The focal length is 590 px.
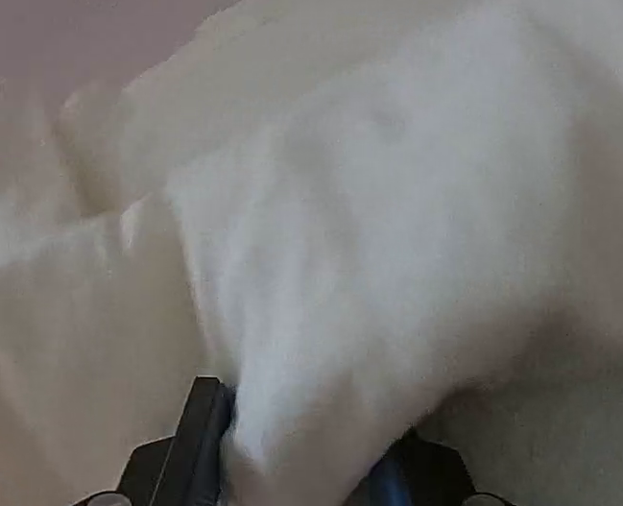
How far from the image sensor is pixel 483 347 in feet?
0.290

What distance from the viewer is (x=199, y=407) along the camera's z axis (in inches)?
4.03

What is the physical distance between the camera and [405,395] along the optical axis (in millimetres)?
91

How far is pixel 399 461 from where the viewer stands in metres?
0.092
